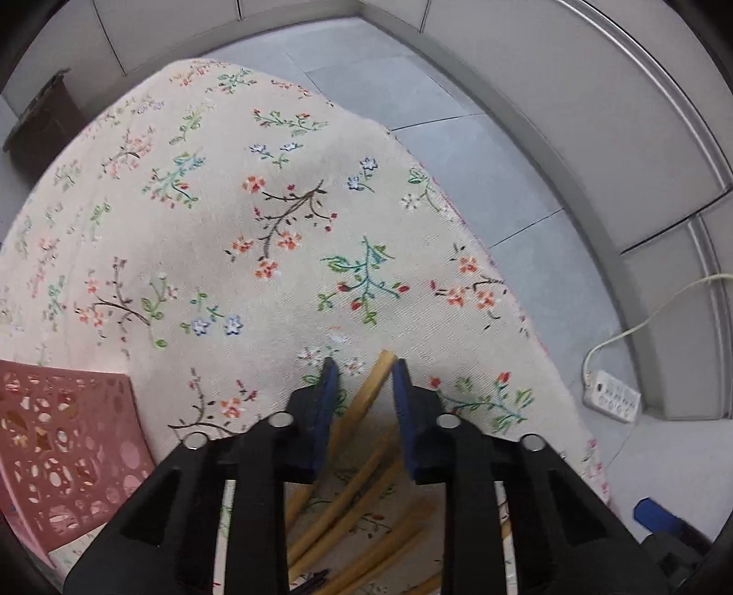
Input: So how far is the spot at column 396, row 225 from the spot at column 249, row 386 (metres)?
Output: I get 0.107 metres.
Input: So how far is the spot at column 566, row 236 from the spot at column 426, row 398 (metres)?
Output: I get 0.583 metres.
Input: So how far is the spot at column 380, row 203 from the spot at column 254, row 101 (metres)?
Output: I get 0.125 metres.
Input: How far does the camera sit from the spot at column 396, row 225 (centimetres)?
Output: The depth is 14.2 centimetres.
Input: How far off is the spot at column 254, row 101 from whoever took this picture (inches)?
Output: Estimated at 6.0 inches.
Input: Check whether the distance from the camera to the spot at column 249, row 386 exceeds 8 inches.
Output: no
